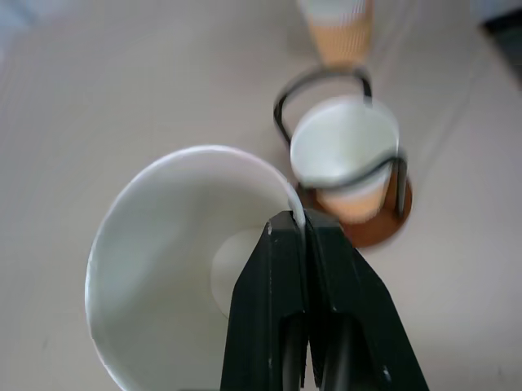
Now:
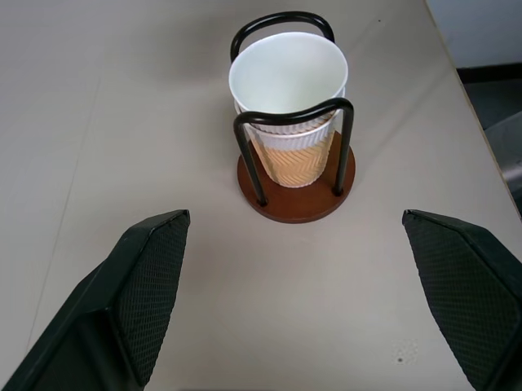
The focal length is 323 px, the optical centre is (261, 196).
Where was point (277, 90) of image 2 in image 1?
[326, 136]
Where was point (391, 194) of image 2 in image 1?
[452, 204]
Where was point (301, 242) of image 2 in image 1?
hidden
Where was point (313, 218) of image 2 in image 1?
[380, 241]
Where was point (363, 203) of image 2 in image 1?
[426, 217]
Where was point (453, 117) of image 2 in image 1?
[504, 112]
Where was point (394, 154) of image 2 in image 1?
[448, 163]
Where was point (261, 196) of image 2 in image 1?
hidden
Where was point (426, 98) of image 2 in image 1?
[470, 97]
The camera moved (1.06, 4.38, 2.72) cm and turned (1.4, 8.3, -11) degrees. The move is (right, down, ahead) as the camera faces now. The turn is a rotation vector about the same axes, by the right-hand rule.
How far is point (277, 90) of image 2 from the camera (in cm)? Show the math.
In image 1: (326, 136)
Lens distortion: small
Corrected for the turn = (326, 136) rotated by (-1.4, -8.3, 11) degrees = (288, 154)
Parallax in y = 154 - 90 = 64 px
Pixels from centre = 154 - 196 = -42 px
Depth = (focal length · move down - pixels from centre · move ahead) / parallax = (323 · 4.38 - (-42) · 2.72) / 64 = (1414.74 - (-114.24)) / 64 = 1528.98 / 64 = 23.9 cm
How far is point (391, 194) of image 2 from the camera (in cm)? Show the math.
In image 1: (452, 204)
Lens distortion: small
Corrected for the turn = (452, 204) rotated by (-1.4, -8.3, 11) degrees = (389, 241)
Parallax in y = 241 - 194 = 47 px
Pixels from centre = 241 - 196 = 45 px
Depth = (focal length · move down - pixels from centre · move ahead) / parallax = (323 · 4.38 - 45 · 2.72) / 47 = (1414.74 - 122.4) / 47 = 1292.34 / 47 = 27.5 cm
